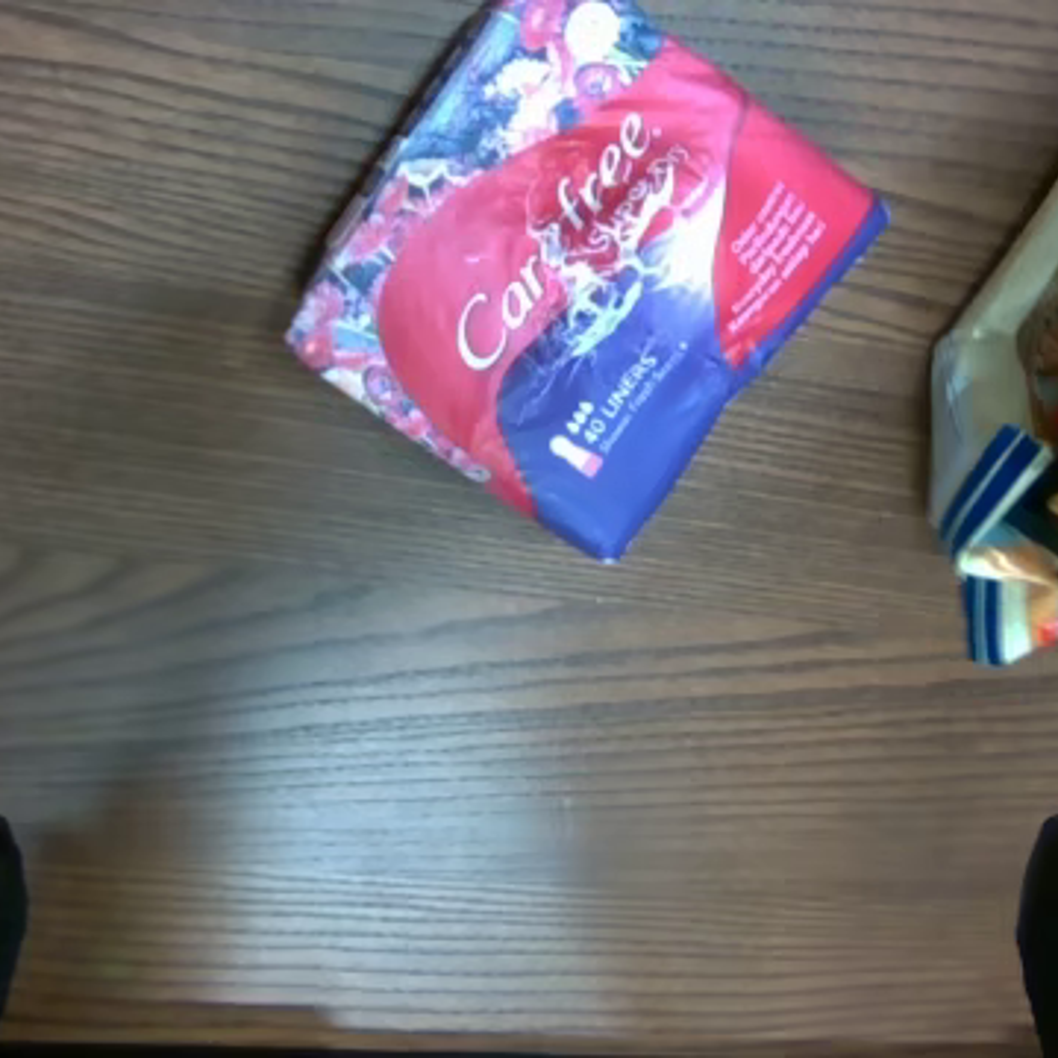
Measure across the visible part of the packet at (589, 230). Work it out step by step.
Real size ≈ 12.6 cm
Endpoints: (419, 443), (718, 69)
Size in the image = √((718 − 419)² + (443 − 69)²) = 479 px
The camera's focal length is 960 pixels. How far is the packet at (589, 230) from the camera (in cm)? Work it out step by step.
Depth = focal length × real size ÷ size in the image = 960 × 12.6 ÷ 479 = 25.3 cm
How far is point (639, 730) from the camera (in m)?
0.364
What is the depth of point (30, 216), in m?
0.287
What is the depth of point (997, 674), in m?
0.377
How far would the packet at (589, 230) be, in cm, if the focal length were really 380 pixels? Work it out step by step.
Depth = focal length × real size ÷ size in the image = 380 × 12.6 ÷ 479 = 10.0 cm
